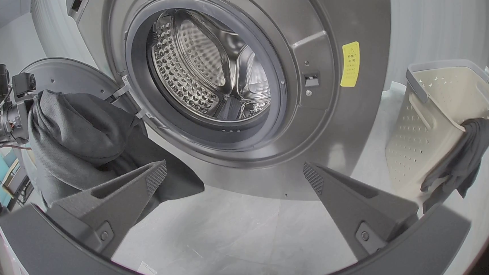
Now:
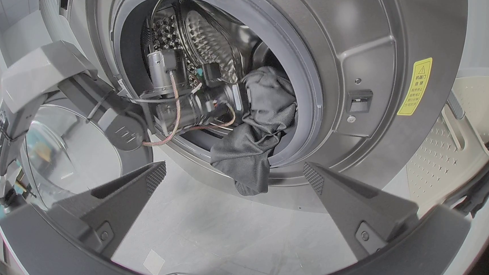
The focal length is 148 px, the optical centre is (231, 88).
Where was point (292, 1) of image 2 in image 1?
[259, 14]
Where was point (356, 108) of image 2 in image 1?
[310, 83]
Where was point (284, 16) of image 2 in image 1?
[254, 23]
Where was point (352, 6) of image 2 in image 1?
[295, 15]
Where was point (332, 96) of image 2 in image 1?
[291, 75]
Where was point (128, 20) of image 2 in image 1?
[143, 23]
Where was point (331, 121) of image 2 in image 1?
[295, 96]
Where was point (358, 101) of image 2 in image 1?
[310, 78]
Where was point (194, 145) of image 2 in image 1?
[189, 135]
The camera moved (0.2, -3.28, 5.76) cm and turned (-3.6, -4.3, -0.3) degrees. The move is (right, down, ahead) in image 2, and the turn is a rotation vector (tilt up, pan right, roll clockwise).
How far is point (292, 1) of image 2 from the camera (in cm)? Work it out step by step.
Same point in image 1: (259, 14)
Lens distortion: too large to triangulate
Depth by eye ~ 8.4 cm
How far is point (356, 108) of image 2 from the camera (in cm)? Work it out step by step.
Same point in image 1: (310, 83)
Lens distortion: too large to triangulate
Depth by eye ~ 10.6 cm
